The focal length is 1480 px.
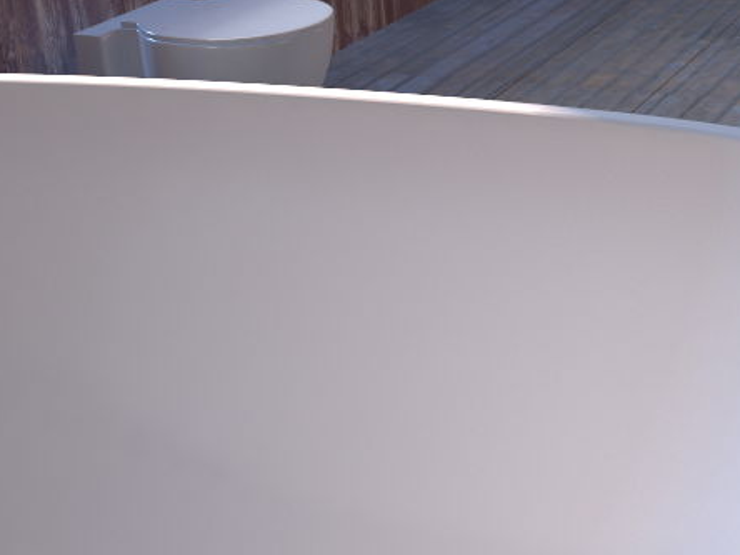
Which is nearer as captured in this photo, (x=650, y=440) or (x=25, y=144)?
(x=650, y=440)

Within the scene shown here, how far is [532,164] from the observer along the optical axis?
5.32 feet

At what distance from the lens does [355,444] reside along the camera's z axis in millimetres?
1791

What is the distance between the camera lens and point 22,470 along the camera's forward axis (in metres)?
1.99

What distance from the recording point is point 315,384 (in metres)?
1.81

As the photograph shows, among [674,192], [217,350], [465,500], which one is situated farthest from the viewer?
[217,350]

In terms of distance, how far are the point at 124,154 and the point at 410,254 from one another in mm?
400

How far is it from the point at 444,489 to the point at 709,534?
34 centimetres

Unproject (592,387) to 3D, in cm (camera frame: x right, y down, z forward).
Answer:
(25, 12, 162)

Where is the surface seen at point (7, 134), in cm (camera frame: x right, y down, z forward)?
(-46, -18, 191)

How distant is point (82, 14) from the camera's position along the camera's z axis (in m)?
3.47

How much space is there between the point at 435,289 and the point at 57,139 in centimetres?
54

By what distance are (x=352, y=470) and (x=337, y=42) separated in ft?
9.33

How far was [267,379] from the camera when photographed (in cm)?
183

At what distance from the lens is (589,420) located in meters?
1.63

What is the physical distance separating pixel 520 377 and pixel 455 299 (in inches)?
4.6

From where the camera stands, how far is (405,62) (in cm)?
433

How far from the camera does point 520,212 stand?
1.64 meters

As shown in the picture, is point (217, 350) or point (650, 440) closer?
point (650, 440)

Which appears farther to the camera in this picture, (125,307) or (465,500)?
(125,307)

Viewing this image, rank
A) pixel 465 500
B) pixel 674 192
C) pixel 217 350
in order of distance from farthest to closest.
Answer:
pixel 217 350 > pixel 465 500 > pixel 674 192

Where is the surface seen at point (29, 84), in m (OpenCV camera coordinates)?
(-0.43, -0.24, 1.89)

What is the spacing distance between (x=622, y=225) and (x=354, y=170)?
33 cm
